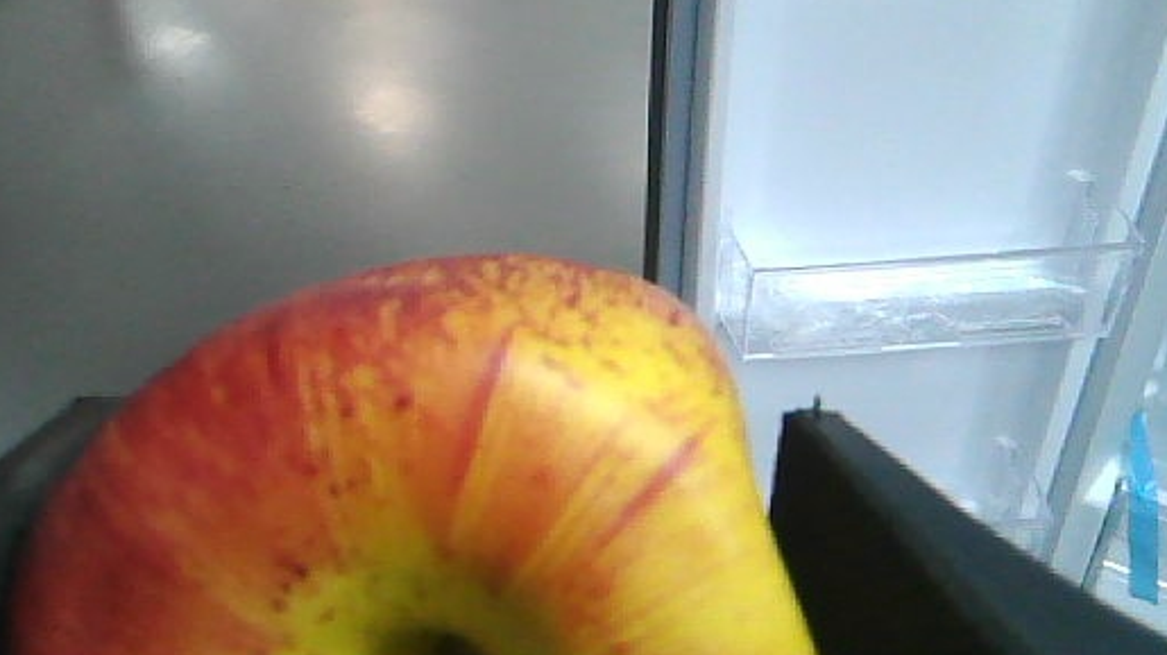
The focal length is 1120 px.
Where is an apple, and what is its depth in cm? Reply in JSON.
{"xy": [431, 524], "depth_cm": 8.1}
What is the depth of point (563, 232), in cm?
221.1
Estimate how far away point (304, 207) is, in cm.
235.6
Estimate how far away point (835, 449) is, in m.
0.102
